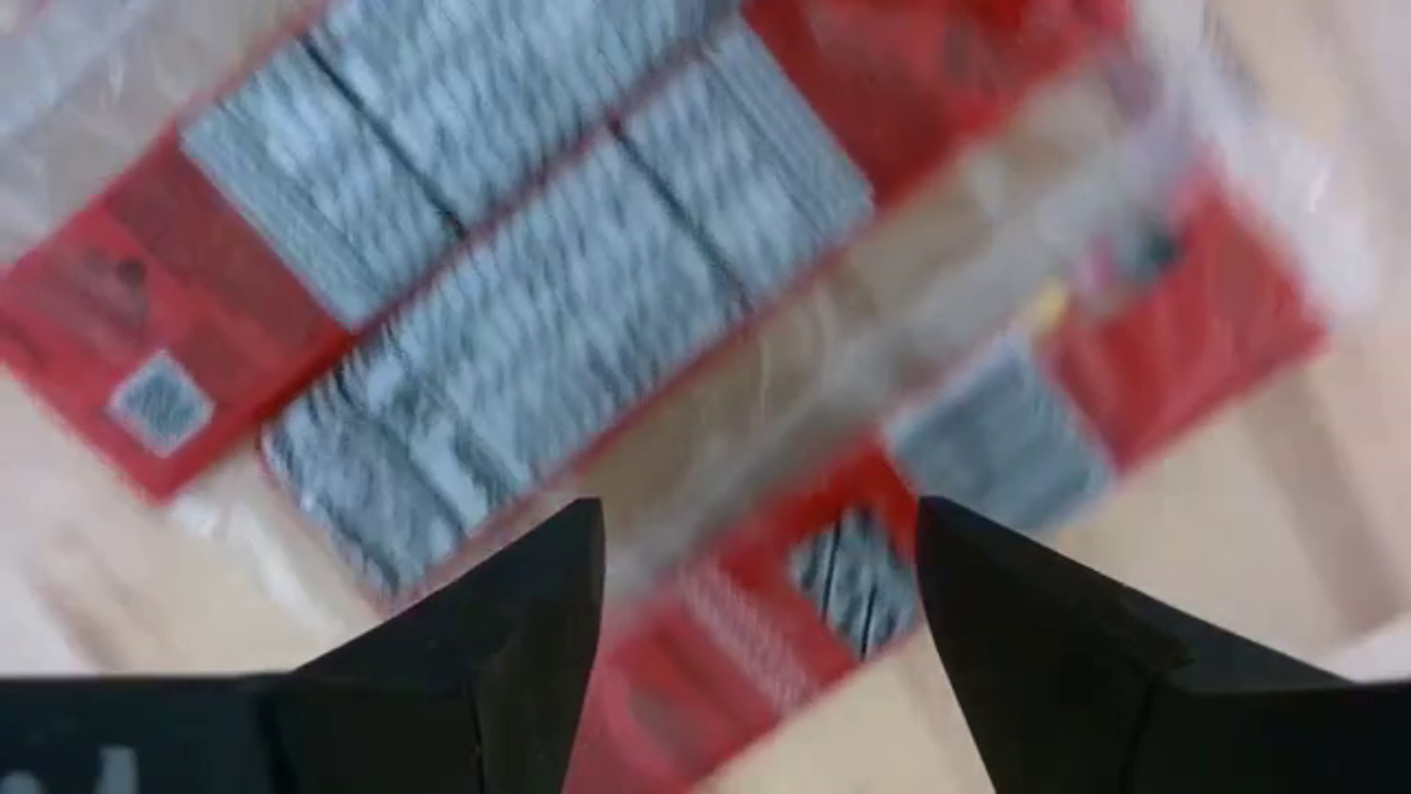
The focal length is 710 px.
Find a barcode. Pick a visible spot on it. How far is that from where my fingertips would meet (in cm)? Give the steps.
Where the fingertips would meet: at (769, 521), depth ≈ 10.9 cm
Barcode: at (159, 406), depth ≈ 12.6 cm
Forward = object depth - fingertip depth = 12.6 - 10.9 = 1.7 cm
Right of the fingertips ≈ -10.7 cm
Down from the fingertips ≈ -1.7 cm
Distance = sqrt(forward^2 + right^2 + down^2) = sqrt(1.7^2 + (-10.7)^2 + (-1.7)^2) = 11.0 cm
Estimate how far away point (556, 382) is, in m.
0.128
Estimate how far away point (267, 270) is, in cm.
12.4
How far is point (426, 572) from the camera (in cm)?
13.3
